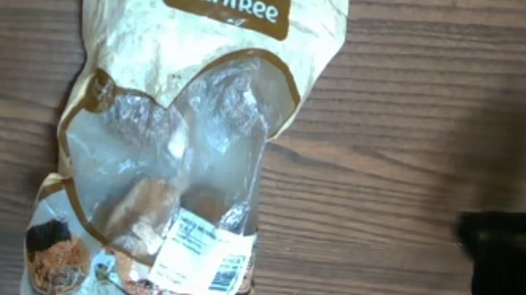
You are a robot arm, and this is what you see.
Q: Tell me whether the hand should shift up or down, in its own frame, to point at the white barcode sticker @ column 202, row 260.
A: To aim directly at the white barcode sticker @ column 202, row 260, the end effector must shift, in its own frame, down.
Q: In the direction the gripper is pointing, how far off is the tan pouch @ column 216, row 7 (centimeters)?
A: The fingertips would draw level with the tan pouch @ column 216, row 7 after a forward move of 18 cm.
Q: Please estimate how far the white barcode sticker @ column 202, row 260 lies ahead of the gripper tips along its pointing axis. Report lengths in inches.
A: The forward offset of the white barcode sticker @ column 202, row 260 from the gripper's fingertips along the approach axis is 5 in.
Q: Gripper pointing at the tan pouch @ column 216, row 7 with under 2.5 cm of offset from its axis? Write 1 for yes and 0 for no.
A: 1
